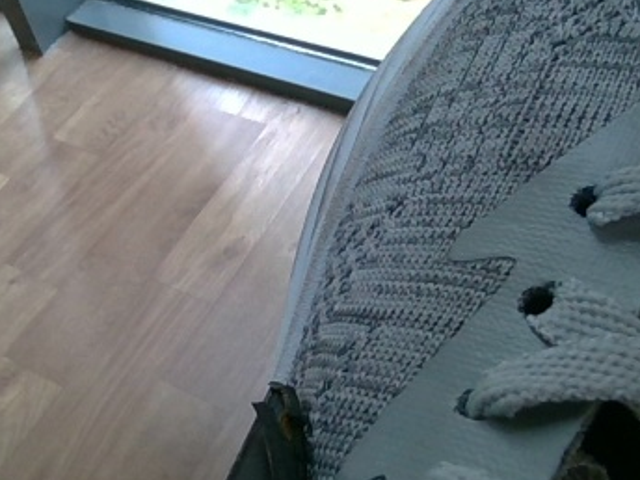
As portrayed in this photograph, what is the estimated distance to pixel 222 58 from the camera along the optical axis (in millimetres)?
1235

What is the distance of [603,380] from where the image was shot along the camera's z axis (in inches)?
2.81

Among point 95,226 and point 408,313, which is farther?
point 95,226

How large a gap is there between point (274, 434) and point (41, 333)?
94.0 cm

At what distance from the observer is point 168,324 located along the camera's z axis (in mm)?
947

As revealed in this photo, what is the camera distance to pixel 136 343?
3.052ft

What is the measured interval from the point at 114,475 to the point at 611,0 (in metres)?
0.82

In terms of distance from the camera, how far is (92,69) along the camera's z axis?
1.28m

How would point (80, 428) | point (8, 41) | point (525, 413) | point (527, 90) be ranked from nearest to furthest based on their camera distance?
point (525, 413) → point (527, 90) → point (80, 428) → point (8, 41)

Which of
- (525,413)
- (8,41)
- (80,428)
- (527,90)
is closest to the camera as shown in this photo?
(525,413)

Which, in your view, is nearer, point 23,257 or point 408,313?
point 408,313

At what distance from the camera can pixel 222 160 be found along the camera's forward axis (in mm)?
1135

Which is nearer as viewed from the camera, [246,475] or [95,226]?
[246,475]

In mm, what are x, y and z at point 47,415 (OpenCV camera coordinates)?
(-331, 214, 869)

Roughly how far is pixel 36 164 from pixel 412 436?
1.17m

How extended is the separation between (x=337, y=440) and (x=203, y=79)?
1.23 meters

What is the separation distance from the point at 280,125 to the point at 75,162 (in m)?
0.33

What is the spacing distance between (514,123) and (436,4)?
0.166 ft

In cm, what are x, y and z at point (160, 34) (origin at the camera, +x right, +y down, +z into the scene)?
(-28.2, -36.4, 129.2)

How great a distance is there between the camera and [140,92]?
1242 millimetres

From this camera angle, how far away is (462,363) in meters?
0.08

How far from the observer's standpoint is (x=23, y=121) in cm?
120.7

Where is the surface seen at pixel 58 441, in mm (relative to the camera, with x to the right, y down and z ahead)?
(-309, 239, 846)
